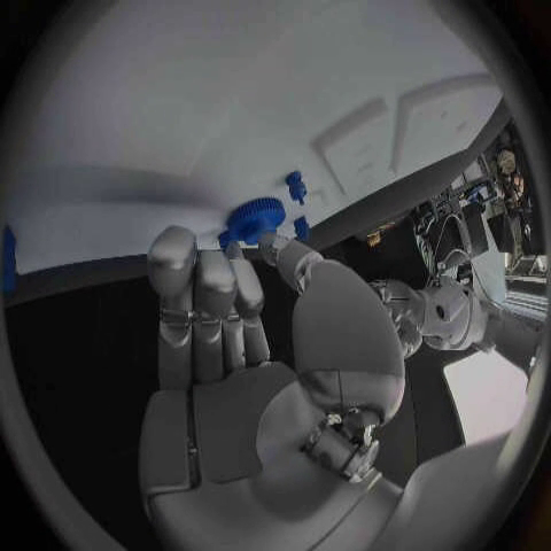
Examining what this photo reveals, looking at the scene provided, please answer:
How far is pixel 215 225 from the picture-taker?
144 mm

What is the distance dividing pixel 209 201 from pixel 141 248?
0.275ft

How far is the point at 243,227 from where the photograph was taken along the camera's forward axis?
0.463ft

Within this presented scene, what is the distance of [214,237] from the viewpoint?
0.165m

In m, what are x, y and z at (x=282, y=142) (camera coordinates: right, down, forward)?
(0.007, -0.063, 0.079)

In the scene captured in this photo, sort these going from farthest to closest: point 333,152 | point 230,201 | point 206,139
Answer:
point 230,201, point 333,152, point 206,139

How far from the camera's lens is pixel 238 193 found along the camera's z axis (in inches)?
4.38

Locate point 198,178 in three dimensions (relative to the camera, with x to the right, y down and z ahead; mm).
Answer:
(-45, -47, 81)

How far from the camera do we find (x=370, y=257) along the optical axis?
7.717 feet

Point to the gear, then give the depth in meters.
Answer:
(253, 217), 0.131 meters

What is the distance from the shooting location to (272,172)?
10.2 centimetres

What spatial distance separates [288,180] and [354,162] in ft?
0.187

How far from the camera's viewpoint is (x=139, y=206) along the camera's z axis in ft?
0.244

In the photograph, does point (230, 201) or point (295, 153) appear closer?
point (295, 153)

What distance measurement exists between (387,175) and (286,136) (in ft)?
0.492

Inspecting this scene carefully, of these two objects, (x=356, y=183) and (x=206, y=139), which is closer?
(x=206, y=139)

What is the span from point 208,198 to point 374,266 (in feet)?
9.363

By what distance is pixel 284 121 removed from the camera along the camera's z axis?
0.064m
